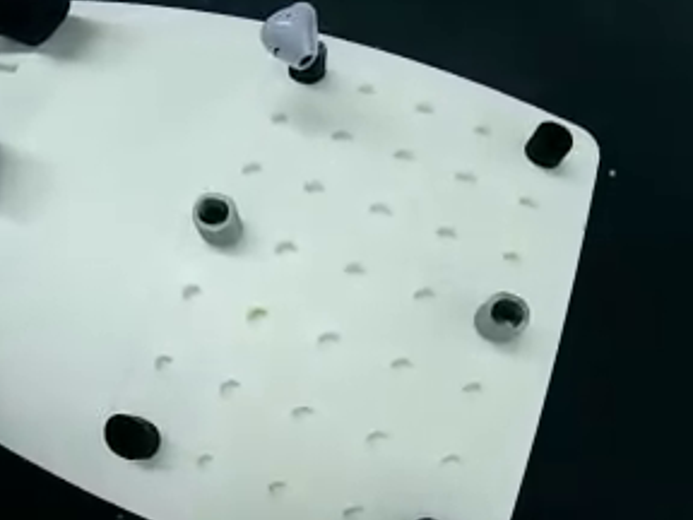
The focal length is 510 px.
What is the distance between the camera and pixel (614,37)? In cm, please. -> It's 19.2 centimetres away.
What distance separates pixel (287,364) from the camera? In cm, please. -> Somewhere near 12.8 centimetres.
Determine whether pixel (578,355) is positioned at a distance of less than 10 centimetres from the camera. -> no
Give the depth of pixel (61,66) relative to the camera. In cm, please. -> 16.6 centimetres.
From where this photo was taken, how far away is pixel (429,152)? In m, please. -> It's 0.152 metres away.
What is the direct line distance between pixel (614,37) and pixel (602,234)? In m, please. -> Roughly 0.108 metres.
